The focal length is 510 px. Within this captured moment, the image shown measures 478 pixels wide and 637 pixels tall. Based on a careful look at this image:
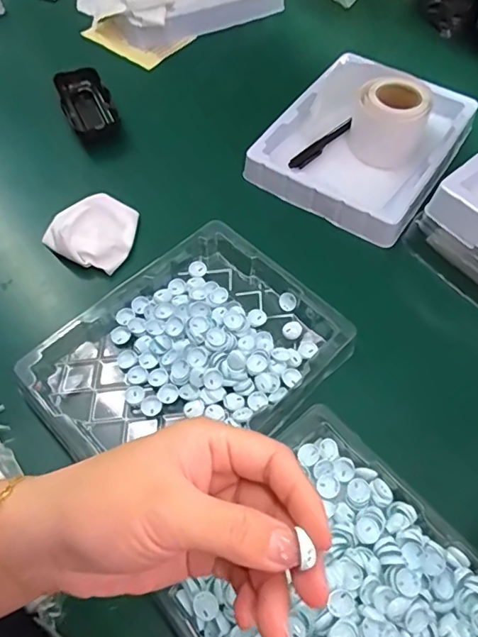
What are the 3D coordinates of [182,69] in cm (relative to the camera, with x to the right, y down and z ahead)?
(-7.7, -33.9, 69.4)

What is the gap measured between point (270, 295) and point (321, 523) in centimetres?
27.4

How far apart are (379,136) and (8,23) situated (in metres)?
0.564

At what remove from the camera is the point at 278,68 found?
0.784 metres

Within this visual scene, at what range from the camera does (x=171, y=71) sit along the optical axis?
682mm

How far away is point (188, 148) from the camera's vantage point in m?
0.770

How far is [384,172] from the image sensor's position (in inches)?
20.79

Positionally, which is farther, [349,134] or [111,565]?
[349,134]

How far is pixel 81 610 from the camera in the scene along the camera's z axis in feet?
1.078

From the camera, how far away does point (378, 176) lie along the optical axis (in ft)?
1.720

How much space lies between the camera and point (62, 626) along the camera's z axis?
32.4cm

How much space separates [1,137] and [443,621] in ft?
3.224

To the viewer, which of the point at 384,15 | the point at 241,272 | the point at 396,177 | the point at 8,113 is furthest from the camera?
the point at 8,113

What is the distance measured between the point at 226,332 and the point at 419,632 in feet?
0.779

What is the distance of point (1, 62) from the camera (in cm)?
78.3

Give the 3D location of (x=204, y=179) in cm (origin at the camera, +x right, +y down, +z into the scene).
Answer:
(-5.4, -21.8, 80.1)

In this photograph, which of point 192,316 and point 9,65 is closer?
point 192,316

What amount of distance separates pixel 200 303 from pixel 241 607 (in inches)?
10.22

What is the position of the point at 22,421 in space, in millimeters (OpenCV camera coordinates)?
(-169, 80, 397)

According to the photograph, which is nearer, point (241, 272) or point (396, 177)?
point (241, 272)

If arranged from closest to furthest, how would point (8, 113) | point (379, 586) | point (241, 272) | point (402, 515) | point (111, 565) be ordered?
point (111, 565), point (379, 586), point (402, 515), point (241, 272), point (8, 113)

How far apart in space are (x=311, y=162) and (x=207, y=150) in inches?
11.54

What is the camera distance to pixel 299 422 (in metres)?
0.365
